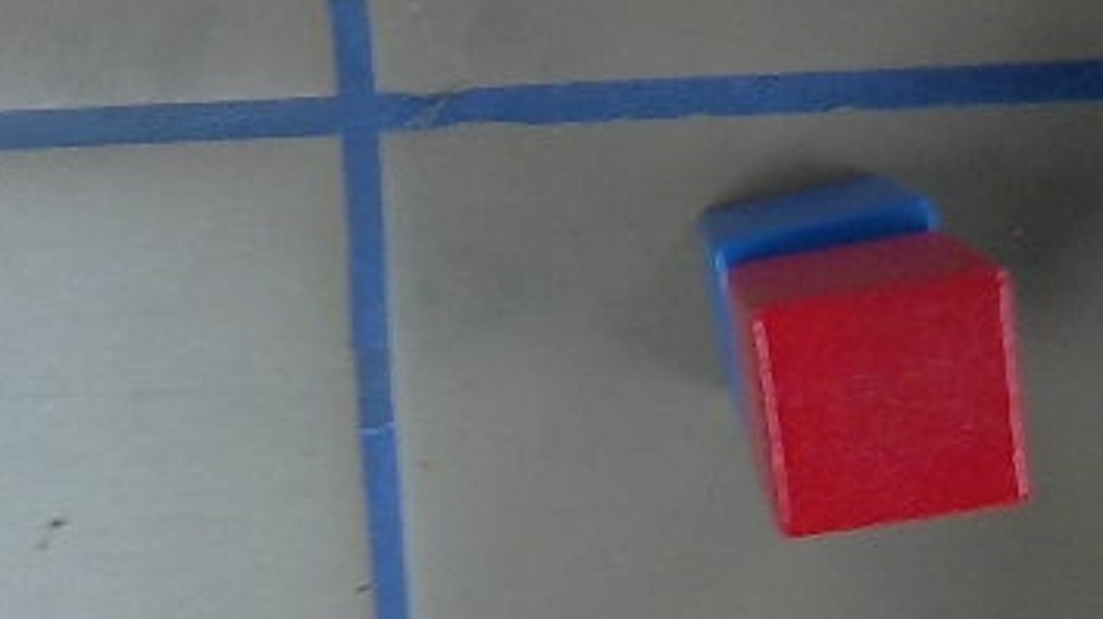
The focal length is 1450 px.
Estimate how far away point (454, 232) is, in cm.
37.9
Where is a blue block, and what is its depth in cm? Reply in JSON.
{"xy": [851, 211], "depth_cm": 32.7}
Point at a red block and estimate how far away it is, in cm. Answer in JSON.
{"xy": [879, 342], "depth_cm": 28.4}
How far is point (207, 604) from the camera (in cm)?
41.2
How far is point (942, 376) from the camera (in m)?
0.285
